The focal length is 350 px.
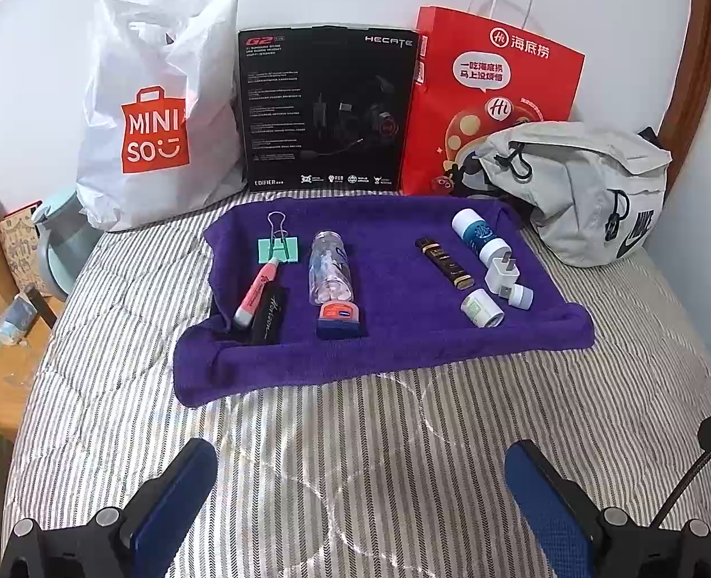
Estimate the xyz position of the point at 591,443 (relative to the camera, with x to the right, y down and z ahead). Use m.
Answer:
(0.213, 0.129, 0.237)

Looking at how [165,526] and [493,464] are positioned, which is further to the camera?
[493,464]

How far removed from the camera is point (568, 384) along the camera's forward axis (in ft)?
0.925

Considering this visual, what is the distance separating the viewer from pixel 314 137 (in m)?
0.428

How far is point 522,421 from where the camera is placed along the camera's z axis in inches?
10.01

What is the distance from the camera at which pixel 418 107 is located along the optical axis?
39.6 cm

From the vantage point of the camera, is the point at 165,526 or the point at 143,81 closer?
the point at 165,526

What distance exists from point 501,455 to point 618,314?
0.906 ft

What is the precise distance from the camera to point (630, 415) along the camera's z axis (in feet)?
0.840

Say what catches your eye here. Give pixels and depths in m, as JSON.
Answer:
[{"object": "round white cap", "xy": [482, 306], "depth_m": 0.303}, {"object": "purple towel", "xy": [384, 346], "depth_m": 0.261}, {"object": "striped bed", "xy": [311, 488], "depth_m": 0.213}]

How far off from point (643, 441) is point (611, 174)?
306 millimetres

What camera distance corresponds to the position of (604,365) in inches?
11.78

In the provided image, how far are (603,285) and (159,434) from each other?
546 mm

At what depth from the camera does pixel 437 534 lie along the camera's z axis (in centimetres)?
18.9

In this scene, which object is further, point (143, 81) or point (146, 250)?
point (146, 250)

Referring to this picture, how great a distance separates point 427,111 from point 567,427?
0.386m

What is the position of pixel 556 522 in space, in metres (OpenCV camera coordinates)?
(0.052, 0.057, 0.063)

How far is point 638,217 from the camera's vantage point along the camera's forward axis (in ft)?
1.208
